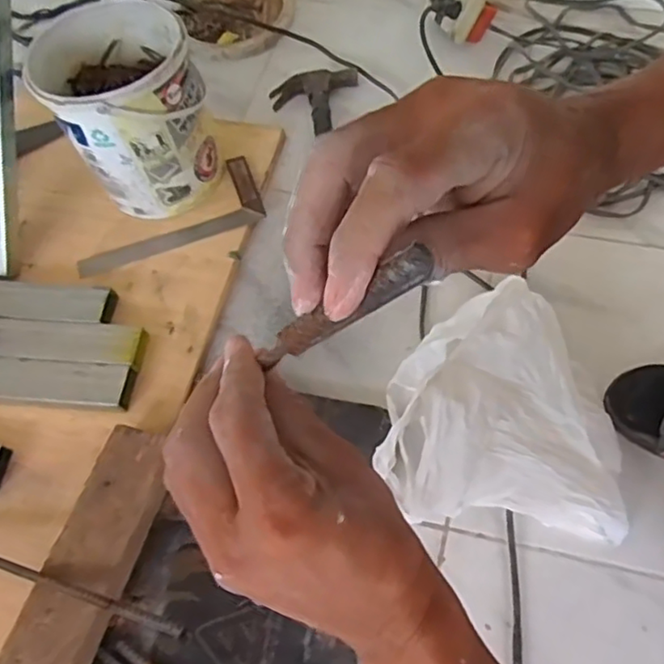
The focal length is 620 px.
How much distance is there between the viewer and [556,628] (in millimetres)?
581

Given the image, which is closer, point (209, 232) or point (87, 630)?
point (87, 630)

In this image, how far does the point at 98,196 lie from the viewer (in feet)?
2.899

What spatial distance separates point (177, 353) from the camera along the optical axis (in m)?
0.763

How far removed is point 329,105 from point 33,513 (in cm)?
65.6

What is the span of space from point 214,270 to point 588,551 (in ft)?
1.775

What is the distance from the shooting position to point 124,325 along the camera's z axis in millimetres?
760

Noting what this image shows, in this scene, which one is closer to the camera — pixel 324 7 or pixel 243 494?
pixel 243 494

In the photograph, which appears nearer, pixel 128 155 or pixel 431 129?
pixel 431 129

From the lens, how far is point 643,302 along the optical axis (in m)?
0.722

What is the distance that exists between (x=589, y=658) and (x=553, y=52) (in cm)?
78.8

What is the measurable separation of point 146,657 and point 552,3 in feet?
3.485

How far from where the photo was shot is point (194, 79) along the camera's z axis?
765 mm

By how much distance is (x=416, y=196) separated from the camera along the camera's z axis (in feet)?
0.642

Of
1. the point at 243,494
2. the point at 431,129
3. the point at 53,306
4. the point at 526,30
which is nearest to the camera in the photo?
the point at 431,129

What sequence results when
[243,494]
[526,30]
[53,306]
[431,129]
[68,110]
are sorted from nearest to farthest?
[431,129] → [243,494] → [68,110] → [53,306] → [526,30]

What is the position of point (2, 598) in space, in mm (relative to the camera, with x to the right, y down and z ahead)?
(-331, 270, 644)

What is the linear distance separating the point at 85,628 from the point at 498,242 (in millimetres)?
547

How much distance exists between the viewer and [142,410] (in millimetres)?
728

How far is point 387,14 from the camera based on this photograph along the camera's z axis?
40.72 inches

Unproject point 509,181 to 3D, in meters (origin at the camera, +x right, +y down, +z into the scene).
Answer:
(0.063, -0.053, 0.219)

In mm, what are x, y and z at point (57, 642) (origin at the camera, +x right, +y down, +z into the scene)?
(-251, 286, 584)

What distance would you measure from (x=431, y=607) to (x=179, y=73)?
0.652 metres
